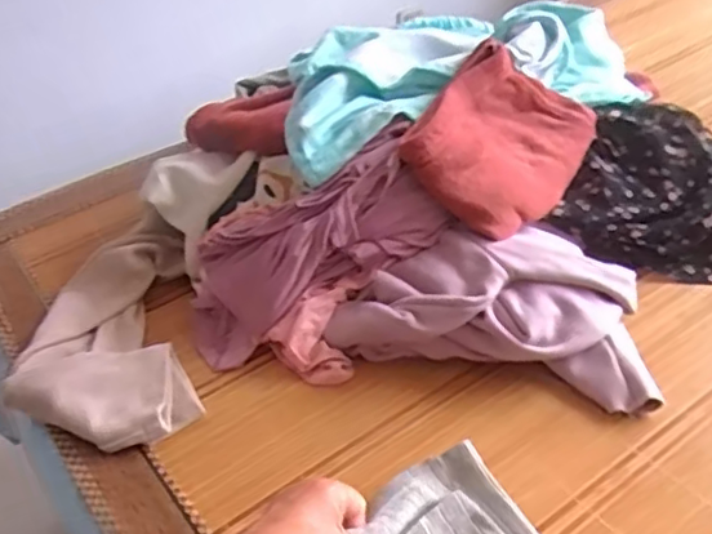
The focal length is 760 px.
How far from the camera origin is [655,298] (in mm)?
766

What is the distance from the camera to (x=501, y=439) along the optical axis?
0.635 metres

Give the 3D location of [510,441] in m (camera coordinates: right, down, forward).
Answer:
(0.129, 0.146, 0.633)

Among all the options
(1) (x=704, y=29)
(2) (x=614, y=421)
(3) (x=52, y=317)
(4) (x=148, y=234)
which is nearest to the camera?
(2) (x=614, y=421)

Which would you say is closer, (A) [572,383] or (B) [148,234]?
(A) [572,383]

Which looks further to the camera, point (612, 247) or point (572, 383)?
point (612, 247)

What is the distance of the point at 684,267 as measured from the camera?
0.808 meters

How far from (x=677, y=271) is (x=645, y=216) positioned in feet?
0.222

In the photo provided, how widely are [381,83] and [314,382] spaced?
367mm

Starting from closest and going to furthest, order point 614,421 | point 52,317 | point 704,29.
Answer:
point 614,421
point 52,317
point 704,29

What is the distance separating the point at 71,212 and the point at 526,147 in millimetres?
589

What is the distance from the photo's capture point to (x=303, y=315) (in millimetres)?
734

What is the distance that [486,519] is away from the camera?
0.555 m

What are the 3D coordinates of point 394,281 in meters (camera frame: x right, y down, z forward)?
(0.036, 0.014, 0.718)

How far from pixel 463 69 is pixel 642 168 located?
0.234m

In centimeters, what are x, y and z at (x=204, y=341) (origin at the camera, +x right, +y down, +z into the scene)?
(-15.5, 7.6, 77.7)

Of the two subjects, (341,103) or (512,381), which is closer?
(512,381)

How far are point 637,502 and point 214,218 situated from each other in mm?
507

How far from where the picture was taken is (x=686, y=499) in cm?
57.9

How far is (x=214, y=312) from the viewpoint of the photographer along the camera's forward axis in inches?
30.59

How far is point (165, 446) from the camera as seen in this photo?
26.24 inches

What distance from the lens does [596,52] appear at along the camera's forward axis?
0.994 m

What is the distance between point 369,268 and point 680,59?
0.795m
